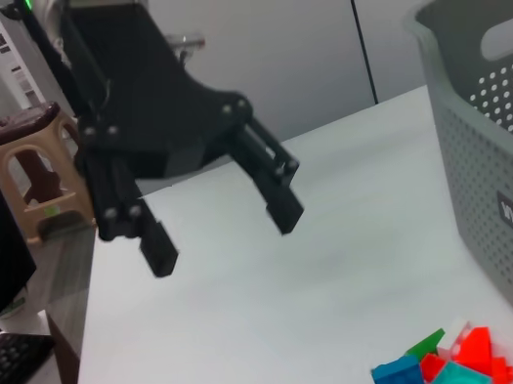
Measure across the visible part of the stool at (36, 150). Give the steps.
Real size ≈ 45.7 cm
Endpoints: (29, 109), (50, 217)
Size in pixels = sqrt((50 - 29)^2 + (217 - 109)^2) = 110 px
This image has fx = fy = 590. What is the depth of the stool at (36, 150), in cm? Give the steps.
Distance = focal length * real size / size in pixels = 590 * 45.7 / 110 = 245.1 cm
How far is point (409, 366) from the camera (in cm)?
38.1
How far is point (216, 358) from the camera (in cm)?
48.7
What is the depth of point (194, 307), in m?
0.552
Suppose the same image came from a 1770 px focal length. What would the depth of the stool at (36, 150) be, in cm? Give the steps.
Distance = focal length * real size / size in pixels = 1770 * 45.7 / 110 = 735.4 cm
